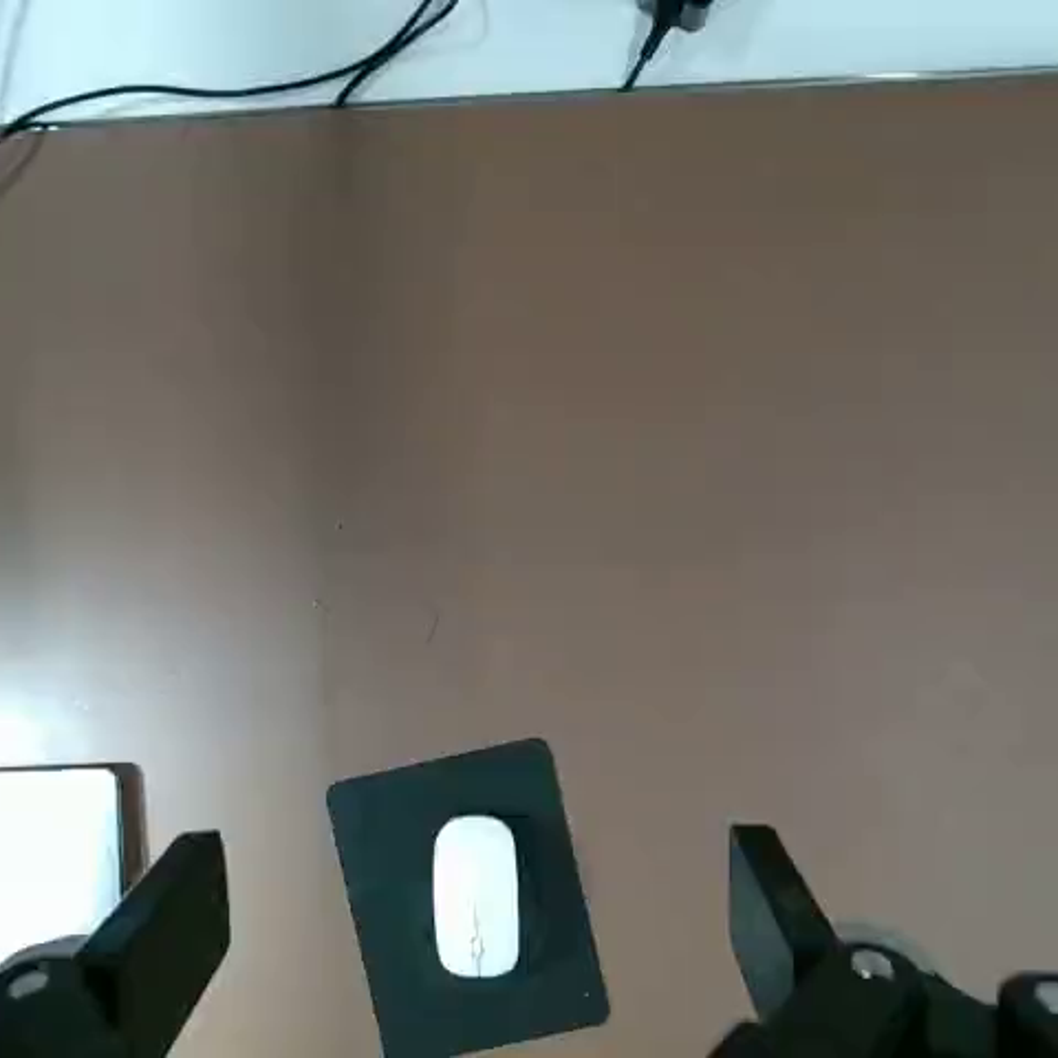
check: width of the white mouse at (472, 865) < 9 centimetres?
1) Yes 2) No
Answer: 1) Yes
What would a ruler say the white mouse at (472, 865) is, lengthwise?
1) 11.2 centimetres 2) 5.3 centimetres
Answer: 1) 11.2 centimetres
